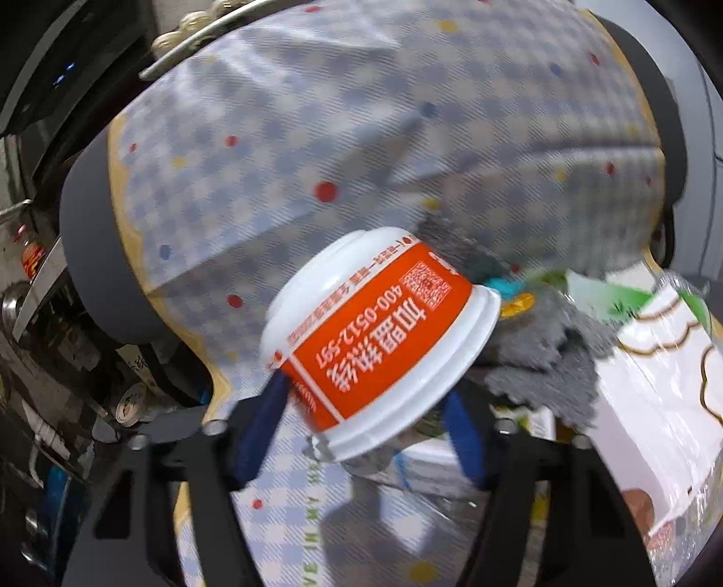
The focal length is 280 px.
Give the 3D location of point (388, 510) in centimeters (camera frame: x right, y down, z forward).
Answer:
(1.7, 12.4, 13.4)

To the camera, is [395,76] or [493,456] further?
[395,76]

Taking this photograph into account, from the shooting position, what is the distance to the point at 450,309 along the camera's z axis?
0.096m

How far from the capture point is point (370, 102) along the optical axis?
14.8 centimetres

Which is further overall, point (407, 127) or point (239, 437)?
point (407, 127)

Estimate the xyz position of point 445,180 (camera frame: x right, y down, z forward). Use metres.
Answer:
(0.057, -0.083, 0.167)

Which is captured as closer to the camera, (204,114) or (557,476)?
(557,476)

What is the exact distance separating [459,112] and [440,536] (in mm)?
257

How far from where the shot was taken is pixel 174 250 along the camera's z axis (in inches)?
8.04

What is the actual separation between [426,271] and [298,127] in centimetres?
14.2

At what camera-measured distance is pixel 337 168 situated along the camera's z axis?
0.171 metres

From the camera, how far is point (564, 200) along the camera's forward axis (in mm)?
167

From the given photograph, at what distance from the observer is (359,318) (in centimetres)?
9.9

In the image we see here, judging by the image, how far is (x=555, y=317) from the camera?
0.130 meters

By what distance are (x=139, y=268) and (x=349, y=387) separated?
0.252 meters

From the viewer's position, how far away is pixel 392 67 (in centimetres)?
13.4

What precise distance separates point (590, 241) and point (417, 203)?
0.178 metres

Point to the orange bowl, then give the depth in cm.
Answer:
[374, 334], 9.5 cm
